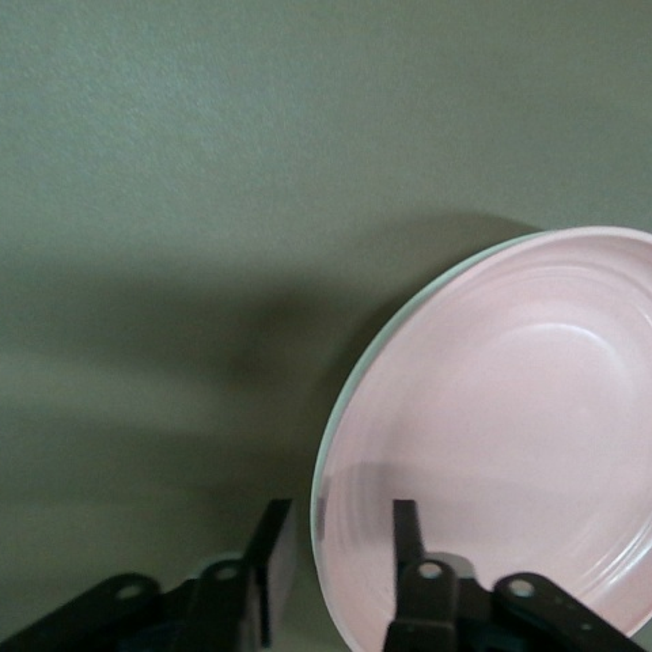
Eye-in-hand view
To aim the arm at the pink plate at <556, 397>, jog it 9 cm right and 3 cm up.
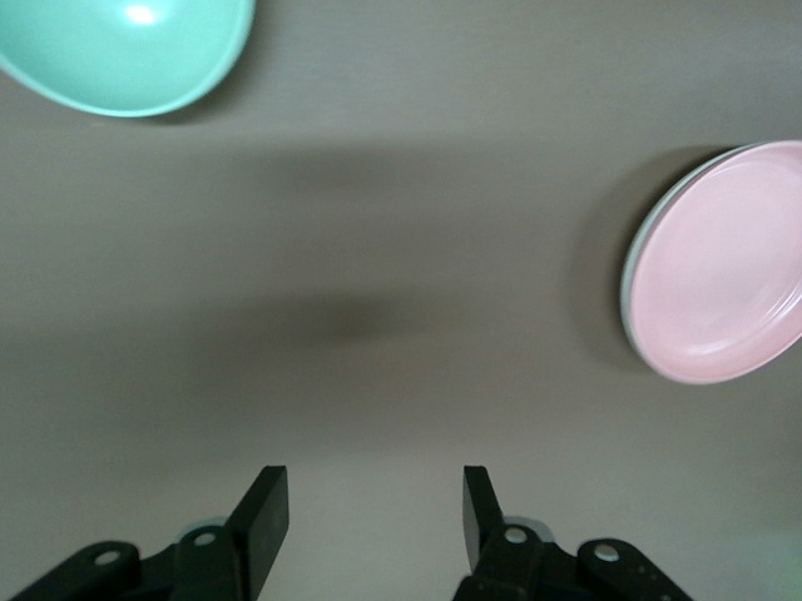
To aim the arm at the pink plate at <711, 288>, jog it 27 cm right and 6 cm up.
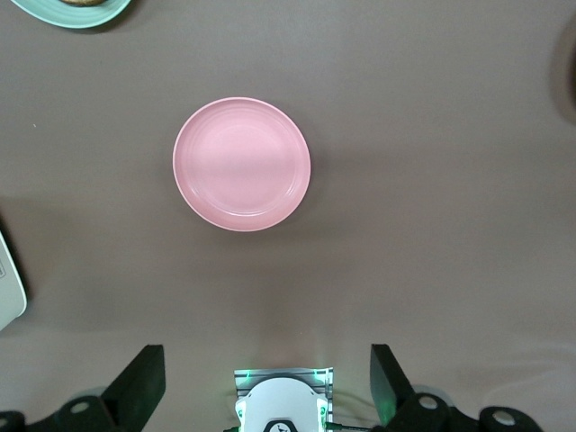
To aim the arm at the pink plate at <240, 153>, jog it 6 cm left and 13 cm up.
